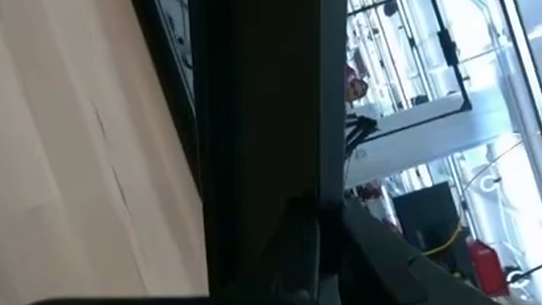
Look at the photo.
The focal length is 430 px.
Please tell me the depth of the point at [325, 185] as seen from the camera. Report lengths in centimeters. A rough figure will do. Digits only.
10

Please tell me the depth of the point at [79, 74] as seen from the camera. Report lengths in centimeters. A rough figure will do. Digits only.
25

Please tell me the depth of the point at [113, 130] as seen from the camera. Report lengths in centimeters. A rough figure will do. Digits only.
26

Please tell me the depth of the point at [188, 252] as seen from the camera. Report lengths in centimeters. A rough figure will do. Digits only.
29

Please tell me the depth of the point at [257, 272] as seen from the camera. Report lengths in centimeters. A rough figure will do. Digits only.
7

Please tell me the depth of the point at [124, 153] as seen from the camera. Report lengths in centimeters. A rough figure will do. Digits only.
27

